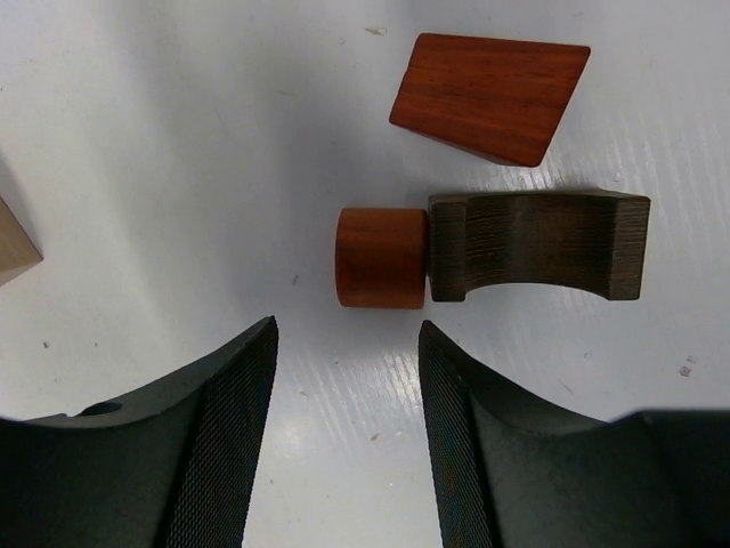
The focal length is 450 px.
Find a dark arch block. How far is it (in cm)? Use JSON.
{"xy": [536, 244], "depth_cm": 13.6}
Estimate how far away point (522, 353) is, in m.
0.165
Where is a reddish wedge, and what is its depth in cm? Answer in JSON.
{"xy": [491, 80], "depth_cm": 12.1}
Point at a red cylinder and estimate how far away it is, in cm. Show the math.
Pixel: (382, 257)
Opposite edges: (381, 208), (381, 307)
Apparent span = 307 - 208 = 99 px
Real span ≈ 3.4 cm
Distance from the camera = focal length · real span / apparent span = 450 · 3.4 / 99 = 15.5 cm
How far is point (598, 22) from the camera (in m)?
0.135
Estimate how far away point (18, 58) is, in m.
0.156
